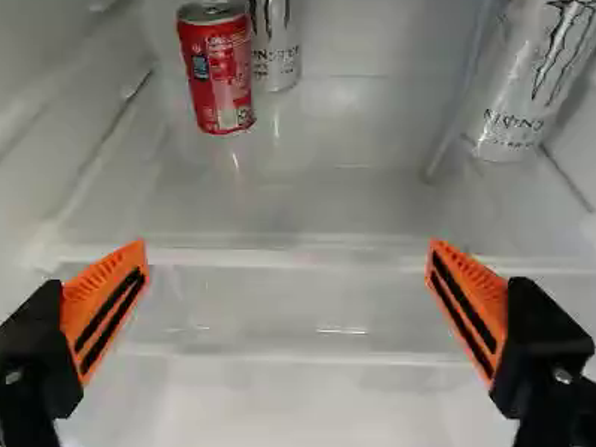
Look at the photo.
### Which side of the upright red soda can located at [217, 68] is the inner side, facing the lone silver can located at [548, 45], in the image, right or left?
Options: right | left
right

### A mislabeled point sits on the upright red soda can located at [217, 68] although it was supposed to mark the lone silver can located at [548, 45]. Is the mistake an offset to the right or left?
Options: left | right
left

